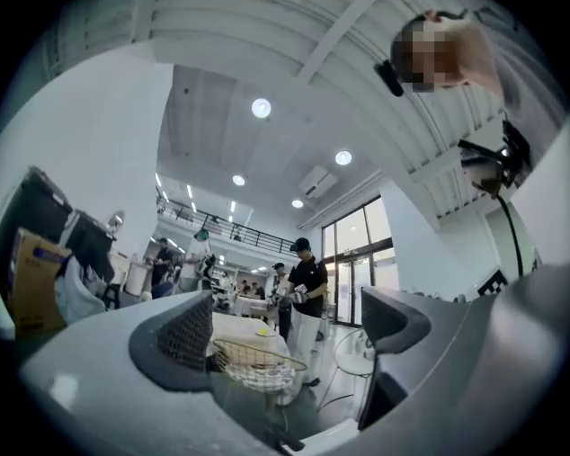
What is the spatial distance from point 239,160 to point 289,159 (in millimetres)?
2155

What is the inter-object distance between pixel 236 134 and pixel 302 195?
3911 mm

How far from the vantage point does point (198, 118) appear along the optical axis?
3.686m

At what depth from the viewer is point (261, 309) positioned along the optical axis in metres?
2.086

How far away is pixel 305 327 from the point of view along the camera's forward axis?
1.250 meters

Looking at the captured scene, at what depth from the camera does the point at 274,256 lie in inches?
247.06

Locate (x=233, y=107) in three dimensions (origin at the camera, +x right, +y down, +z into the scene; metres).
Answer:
(-1.758, -4.064, 3.469)

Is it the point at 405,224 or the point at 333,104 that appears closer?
the point at 333,104

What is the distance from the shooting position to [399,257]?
9.344 ft

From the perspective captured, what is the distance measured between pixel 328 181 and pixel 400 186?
3.647m

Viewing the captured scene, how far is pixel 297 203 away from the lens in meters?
6.050

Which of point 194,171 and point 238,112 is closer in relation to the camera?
point 238,112

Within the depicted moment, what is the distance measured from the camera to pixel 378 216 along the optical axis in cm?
416.0

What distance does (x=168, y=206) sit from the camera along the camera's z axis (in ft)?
16.513

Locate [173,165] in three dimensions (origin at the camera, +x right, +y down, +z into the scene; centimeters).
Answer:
(-520.7, -287.6, 493.9)

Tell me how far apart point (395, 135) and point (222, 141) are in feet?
18.682

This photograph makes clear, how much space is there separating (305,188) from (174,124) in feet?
20.081

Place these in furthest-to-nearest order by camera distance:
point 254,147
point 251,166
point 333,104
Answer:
point 251,166 → point 254,147 → point 333,104

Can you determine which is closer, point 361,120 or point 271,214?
point 361,120

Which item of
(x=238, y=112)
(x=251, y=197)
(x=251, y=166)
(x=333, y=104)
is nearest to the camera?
(x=333, y=104)

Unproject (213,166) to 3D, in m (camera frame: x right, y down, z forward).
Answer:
(-3.390, -2.884, 5.637)

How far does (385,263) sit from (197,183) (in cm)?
809.4

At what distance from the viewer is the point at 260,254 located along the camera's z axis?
607.0 cm
